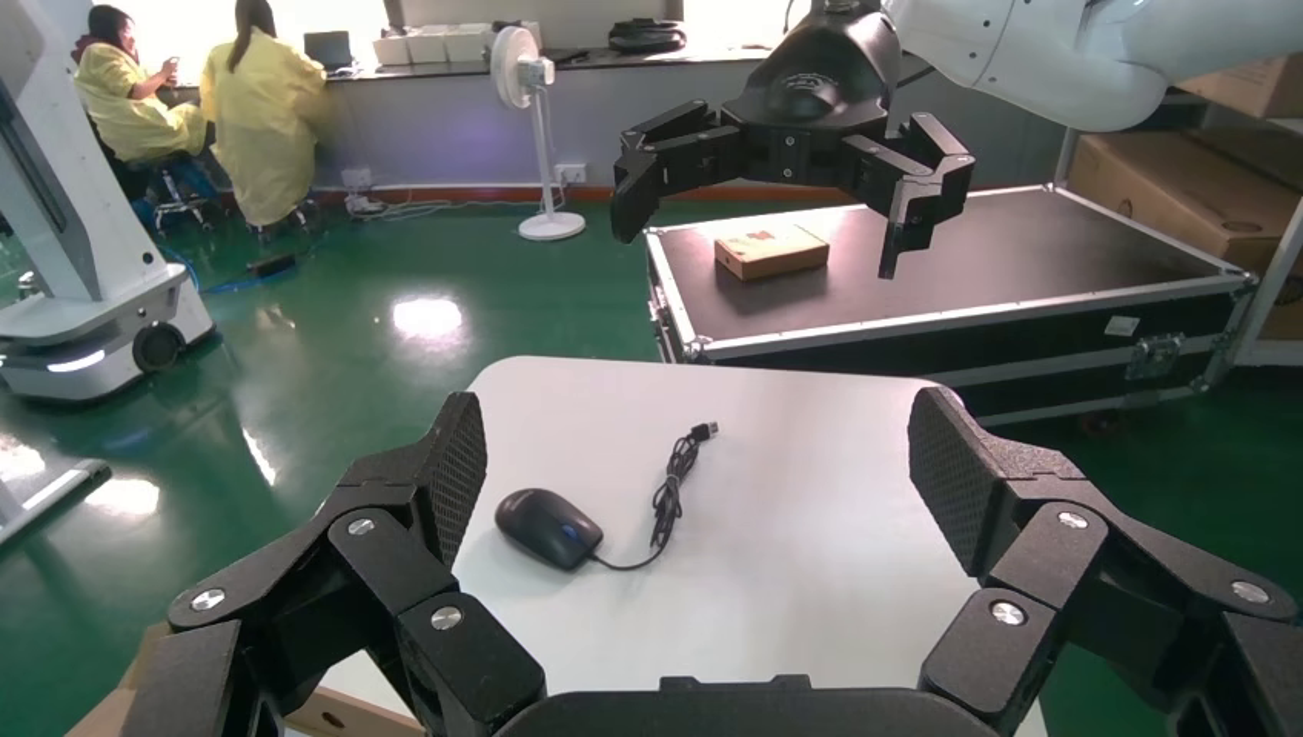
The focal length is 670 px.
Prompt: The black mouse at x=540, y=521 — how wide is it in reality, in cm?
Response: I'd estimate 6 cm.

